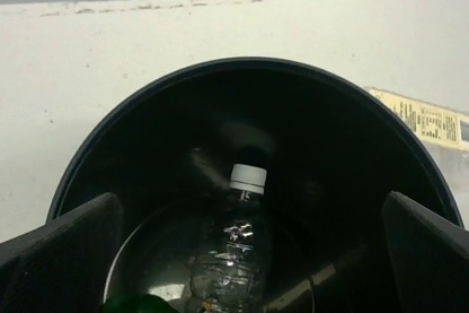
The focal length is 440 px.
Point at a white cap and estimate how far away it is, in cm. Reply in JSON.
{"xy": [247, 177], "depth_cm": 37.2}
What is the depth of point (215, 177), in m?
0.384
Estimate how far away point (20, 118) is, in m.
0.470
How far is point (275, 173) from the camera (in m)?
0.377
